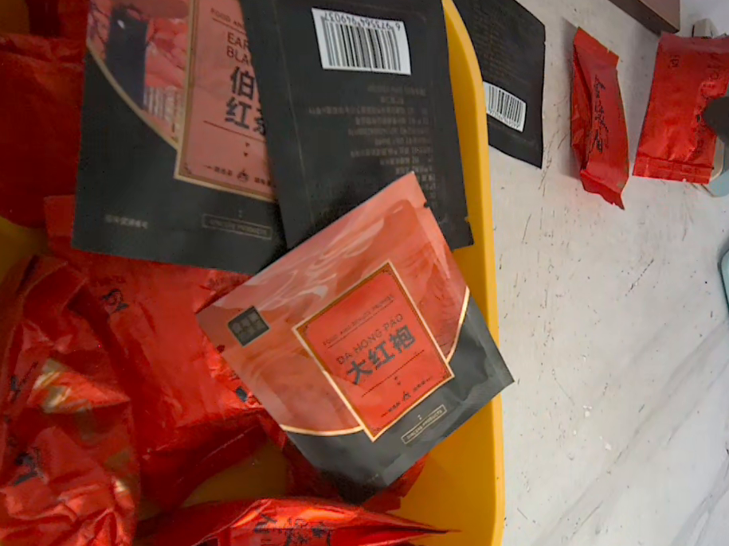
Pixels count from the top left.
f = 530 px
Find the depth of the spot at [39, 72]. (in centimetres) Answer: 15.8 cm or so.
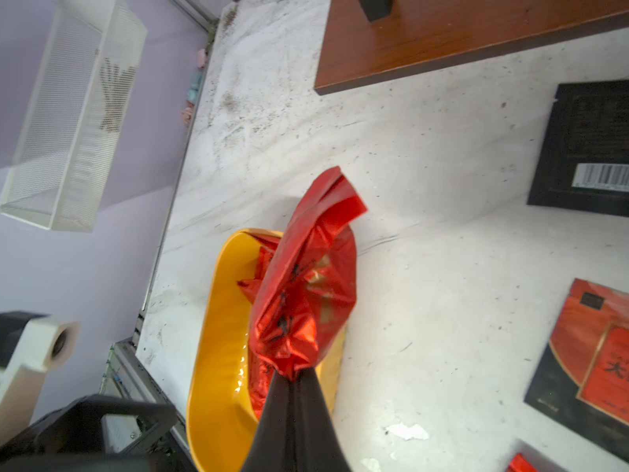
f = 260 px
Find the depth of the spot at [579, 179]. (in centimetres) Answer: 20.3 cm or so.
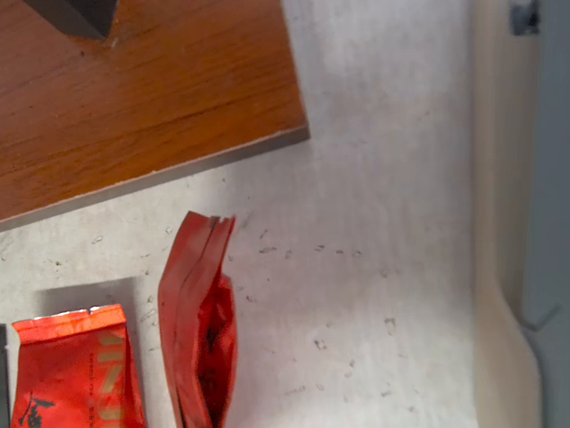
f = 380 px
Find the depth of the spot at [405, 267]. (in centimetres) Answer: 14.3 cm or so.
